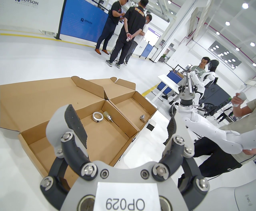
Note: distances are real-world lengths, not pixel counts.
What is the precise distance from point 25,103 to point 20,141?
0.157m

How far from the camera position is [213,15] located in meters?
3.707

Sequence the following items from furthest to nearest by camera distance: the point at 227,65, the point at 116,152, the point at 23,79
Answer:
the point at 227,65, the point at 23,79, the point at 116,152

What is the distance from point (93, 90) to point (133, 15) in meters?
2.522

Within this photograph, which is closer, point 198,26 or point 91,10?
point 91,10

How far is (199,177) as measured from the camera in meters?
0.063

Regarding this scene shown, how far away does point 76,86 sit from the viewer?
49.9 centimetres

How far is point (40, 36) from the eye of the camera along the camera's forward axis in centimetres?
190.7

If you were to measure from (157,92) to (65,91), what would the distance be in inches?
128.00

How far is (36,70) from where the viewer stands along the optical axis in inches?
50.27

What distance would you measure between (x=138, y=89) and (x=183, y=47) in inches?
213.28

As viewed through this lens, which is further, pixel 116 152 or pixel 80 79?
pixel 80 79

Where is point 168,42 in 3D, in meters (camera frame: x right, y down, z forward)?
(2.316, -3.370, 4.810)

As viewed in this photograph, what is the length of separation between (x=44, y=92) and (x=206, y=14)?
678.0 cm

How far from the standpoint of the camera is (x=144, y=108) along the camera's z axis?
0.715m

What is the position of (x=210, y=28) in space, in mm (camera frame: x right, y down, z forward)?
(4763, -4319, 4701)

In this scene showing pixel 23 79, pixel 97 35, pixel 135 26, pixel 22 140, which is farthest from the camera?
pixel 97 35

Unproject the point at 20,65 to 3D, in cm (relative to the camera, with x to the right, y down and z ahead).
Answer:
(-140.4, -57.0, 118.6)

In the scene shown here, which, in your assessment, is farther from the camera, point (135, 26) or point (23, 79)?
point (135, 26)

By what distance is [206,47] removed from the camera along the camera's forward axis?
16.686 feet

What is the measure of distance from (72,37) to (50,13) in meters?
0.736

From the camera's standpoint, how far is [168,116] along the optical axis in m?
2.483

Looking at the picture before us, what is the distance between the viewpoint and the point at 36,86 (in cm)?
37.2
